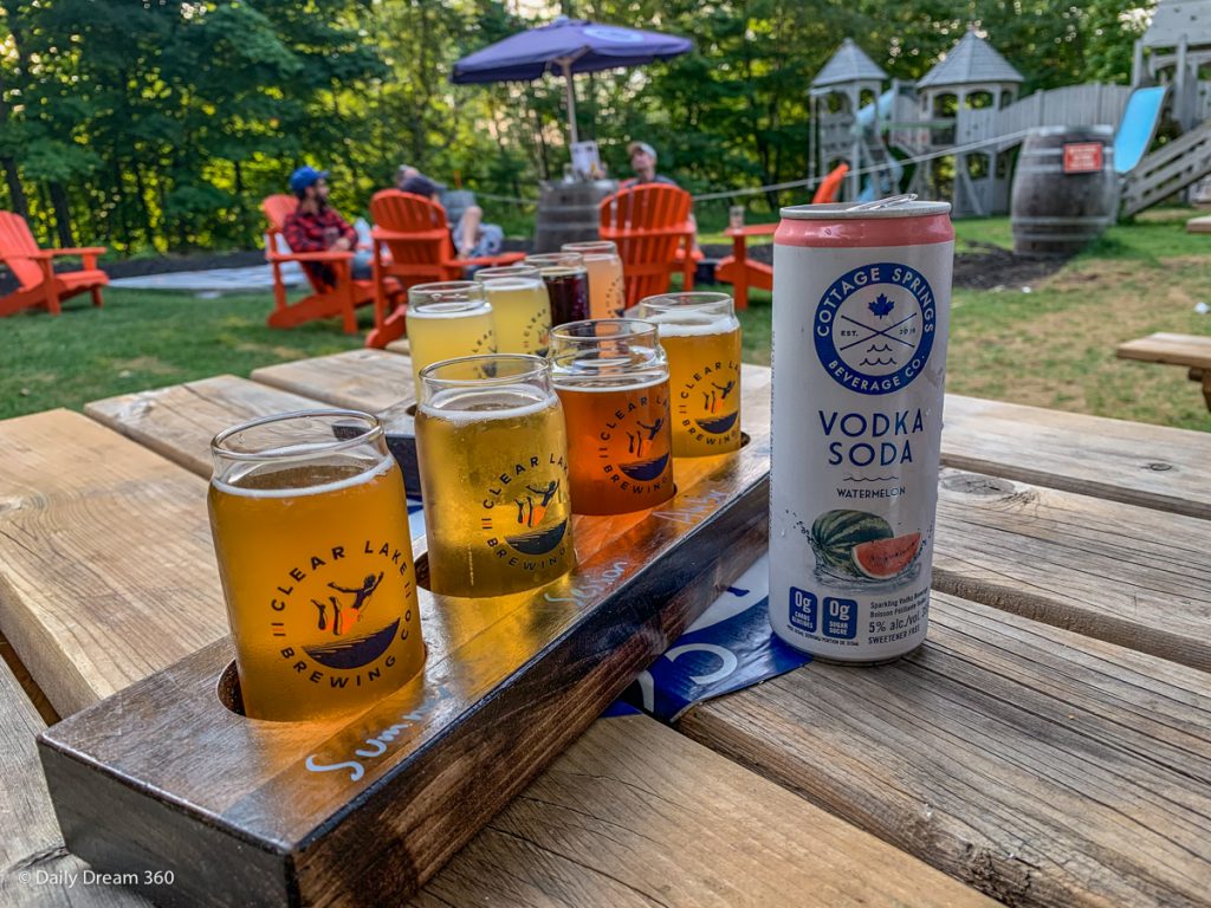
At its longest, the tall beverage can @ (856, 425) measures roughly 0.146 m.
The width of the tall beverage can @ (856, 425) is 0.053 m.
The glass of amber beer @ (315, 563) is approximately 0.058 m in width.
